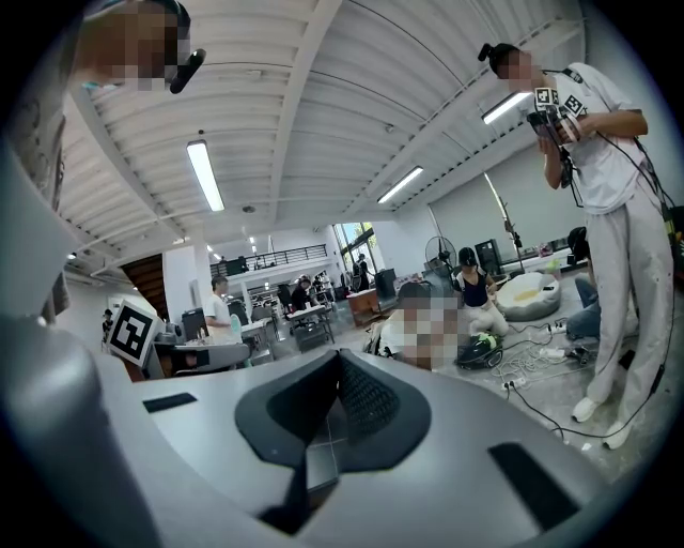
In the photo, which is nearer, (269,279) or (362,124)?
(362,124)

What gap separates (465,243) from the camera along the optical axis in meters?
3.431

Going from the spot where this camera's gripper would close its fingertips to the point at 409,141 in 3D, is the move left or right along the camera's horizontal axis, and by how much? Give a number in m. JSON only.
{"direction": "right", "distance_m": 1.045}

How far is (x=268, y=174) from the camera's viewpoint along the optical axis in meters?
2.082

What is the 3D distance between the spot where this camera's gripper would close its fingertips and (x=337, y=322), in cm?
385.2

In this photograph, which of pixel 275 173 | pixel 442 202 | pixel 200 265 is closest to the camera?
pixel 275 173

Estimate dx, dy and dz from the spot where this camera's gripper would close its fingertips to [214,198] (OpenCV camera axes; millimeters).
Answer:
(-1680, -1006, 1558)

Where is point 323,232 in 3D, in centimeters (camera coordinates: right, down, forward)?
(-62.3, -118.1, 479.6)

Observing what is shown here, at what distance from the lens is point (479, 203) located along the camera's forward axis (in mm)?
2928

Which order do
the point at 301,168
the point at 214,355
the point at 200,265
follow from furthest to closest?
the point at 200,265 > the point at 301,168 > the point at 214,355

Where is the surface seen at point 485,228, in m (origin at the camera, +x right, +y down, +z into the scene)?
(3.264, -0.993, 2.944)

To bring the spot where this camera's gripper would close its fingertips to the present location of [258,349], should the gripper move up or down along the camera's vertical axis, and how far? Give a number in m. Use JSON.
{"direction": "down", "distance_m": 1.466}

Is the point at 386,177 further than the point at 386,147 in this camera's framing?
Yes

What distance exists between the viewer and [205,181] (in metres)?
1.349

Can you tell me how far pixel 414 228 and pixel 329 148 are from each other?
333.2 centimetres

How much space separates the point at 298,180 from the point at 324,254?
8.325 ft

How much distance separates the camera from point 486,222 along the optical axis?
9.478 feet

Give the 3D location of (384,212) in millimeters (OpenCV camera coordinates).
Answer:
(1210, -1774, 4600)

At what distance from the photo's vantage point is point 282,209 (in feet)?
10.258

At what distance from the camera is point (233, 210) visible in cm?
257.2

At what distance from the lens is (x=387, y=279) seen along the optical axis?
475.8 cm

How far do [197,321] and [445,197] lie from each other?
616.3cm

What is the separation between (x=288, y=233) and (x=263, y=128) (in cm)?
321.6

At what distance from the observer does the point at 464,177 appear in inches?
114.47

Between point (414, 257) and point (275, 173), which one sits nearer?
point (275, 173)

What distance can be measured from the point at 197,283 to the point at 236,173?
3158 mm

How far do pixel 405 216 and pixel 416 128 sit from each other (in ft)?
9.335
